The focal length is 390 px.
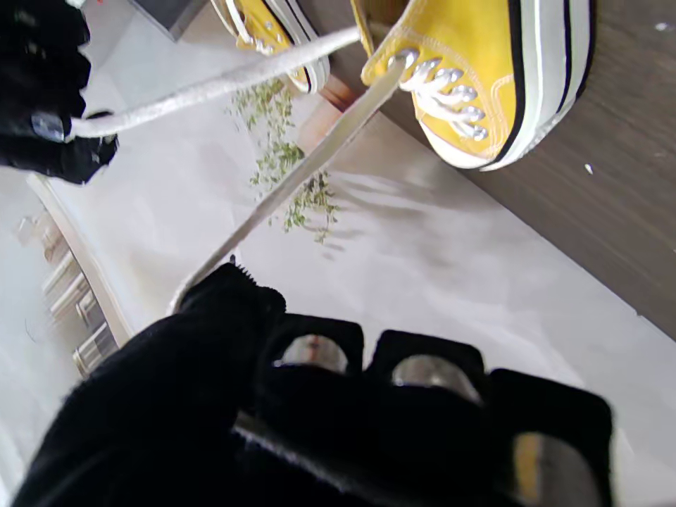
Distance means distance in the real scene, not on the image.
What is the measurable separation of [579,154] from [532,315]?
0.246 m

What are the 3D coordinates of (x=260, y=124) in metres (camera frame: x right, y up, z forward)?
(-0.122, 0.201, 0.603)

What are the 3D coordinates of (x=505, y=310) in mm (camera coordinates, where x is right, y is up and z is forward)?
(188, -65, 453)

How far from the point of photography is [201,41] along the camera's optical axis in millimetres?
645

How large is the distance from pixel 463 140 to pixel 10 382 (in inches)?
39.63

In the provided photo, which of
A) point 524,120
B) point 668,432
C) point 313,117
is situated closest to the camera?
point 524,120

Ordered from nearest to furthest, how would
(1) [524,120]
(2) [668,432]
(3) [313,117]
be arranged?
1. (1) [524,120]
2. (2) [668,432]
3. (3) [313,117]

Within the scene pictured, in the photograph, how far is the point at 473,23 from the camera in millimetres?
144

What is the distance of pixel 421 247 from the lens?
1.625ft

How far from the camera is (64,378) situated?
2.278 ft

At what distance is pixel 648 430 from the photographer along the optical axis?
39.8cm

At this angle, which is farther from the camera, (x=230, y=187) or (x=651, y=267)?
(x=230, y=187)

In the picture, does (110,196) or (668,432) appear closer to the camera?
(668,432)

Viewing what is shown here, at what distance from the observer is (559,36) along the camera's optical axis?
0.493 ft

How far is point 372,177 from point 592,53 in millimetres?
364

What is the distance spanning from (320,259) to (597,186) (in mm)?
347

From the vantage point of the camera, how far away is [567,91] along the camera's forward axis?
17.8 cm

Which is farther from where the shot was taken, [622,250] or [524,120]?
[622,250]

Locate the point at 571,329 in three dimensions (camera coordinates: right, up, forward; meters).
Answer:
(0.245, -0.082, 0.429)

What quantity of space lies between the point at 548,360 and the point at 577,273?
0.097 meters

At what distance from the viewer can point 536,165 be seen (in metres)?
0.304

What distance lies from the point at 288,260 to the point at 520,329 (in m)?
0.308

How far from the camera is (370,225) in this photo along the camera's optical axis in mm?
523
